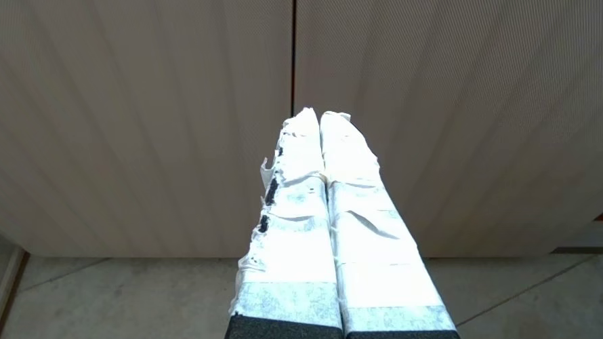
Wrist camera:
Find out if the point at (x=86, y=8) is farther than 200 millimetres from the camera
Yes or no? Yes.
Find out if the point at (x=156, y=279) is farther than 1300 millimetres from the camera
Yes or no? No.
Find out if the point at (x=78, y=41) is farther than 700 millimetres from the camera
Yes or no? No.
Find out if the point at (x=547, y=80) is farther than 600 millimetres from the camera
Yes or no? No.
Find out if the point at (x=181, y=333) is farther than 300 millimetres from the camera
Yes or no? Yes.
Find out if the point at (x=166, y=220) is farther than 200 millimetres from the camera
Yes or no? Yes.
